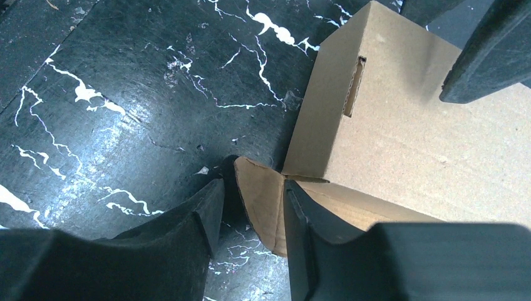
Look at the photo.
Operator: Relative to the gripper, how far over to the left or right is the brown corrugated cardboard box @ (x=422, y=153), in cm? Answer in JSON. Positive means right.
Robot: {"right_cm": 9}
